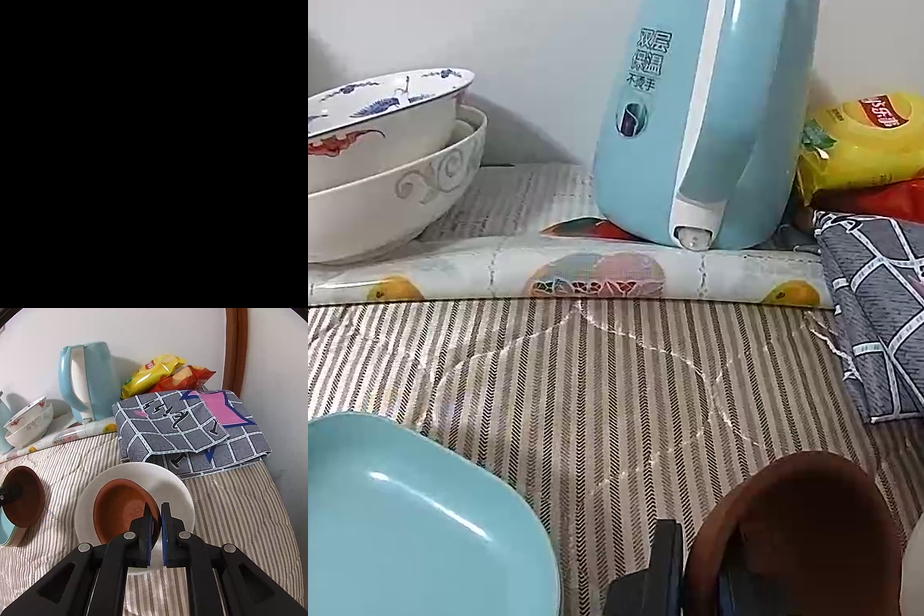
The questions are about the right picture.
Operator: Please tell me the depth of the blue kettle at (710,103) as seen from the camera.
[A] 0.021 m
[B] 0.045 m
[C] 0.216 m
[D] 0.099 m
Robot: [C] 0.216 m
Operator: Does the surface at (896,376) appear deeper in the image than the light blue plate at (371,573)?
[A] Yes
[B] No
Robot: [A] Yes
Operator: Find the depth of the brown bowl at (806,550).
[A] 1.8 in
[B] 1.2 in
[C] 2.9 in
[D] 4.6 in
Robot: [D] 4.6 in
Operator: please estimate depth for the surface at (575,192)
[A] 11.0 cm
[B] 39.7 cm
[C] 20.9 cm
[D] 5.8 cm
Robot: [B] 39.7 cm
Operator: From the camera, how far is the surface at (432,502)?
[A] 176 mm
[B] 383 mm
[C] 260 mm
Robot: [A] 176 mm
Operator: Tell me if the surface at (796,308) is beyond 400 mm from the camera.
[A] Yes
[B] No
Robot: [B] No
